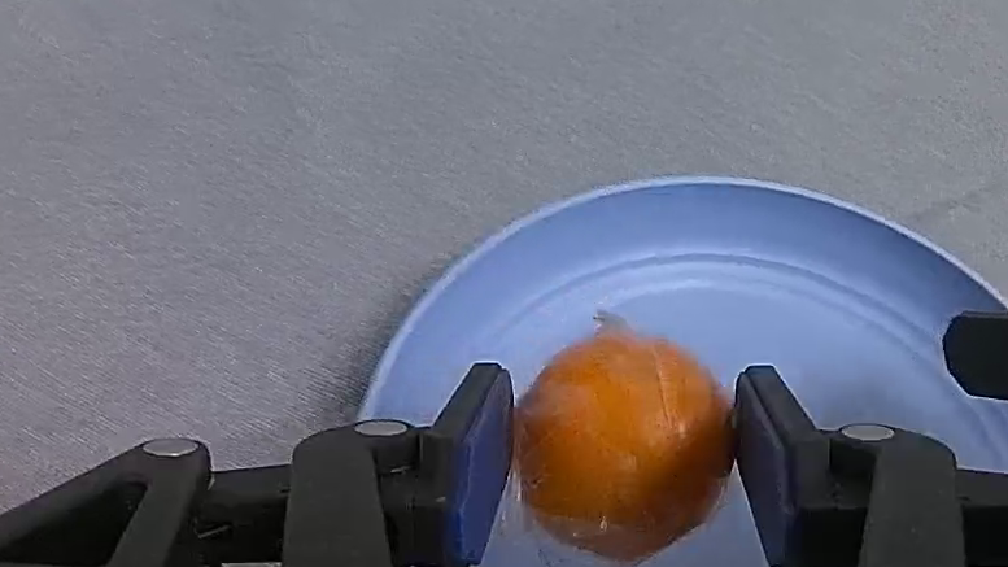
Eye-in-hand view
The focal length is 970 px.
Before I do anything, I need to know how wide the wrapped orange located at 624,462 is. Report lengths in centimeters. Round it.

3

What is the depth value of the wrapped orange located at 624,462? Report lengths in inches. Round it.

5

